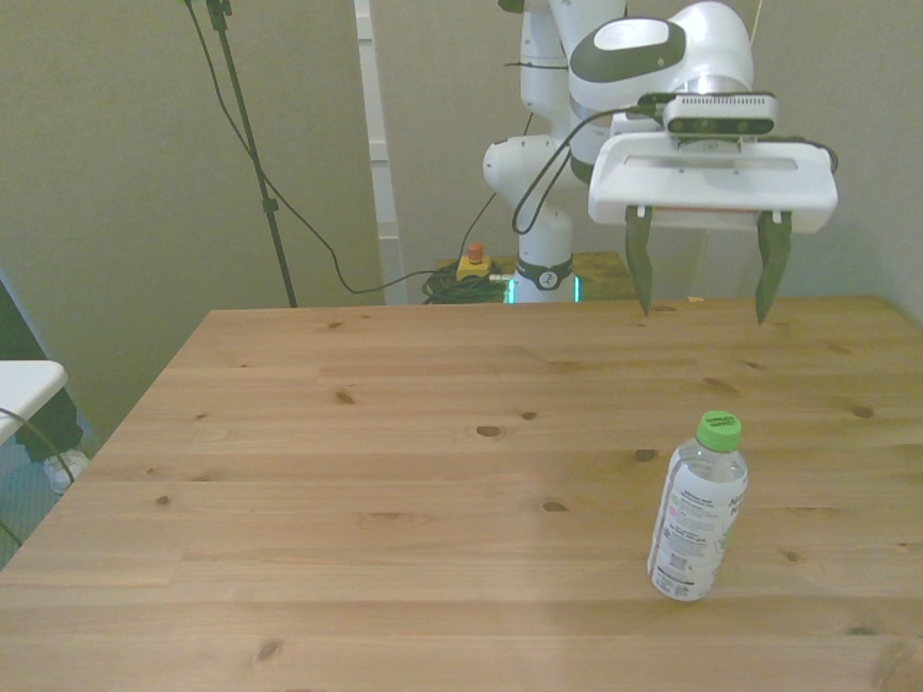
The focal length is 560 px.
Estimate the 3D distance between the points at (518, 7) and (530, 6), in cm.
1.8
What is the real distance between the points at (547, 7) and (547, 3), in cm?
1.3
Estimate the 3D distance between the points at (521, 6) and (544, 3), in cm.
3.5
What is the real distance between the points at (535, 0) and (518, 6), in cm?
2.8
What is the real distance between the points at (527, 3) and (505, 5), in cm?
3.4
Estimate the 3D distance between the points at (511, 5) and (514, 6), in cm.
0.5
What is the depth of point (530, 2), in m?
0.84
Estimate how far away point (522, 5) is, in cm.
85.0
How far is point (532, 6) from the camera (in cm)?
85.6
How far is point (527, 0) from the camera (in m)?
0.84
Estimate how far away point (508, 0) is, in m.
0.84
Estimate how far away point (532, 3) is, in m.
0.85
